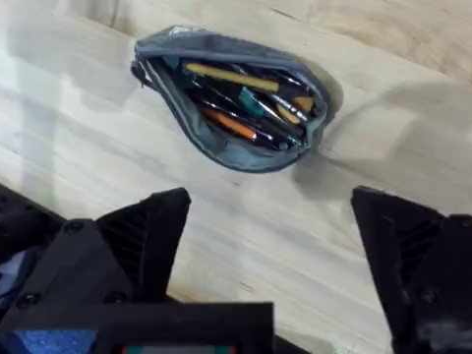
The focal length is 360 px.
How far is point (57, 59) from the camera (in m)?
0.502
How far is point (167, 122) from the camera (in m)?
0.474
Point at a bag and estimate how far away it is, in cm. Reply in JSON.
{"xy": [181, 42], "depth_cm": 35.9}
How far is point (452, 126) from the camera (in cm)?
38.4
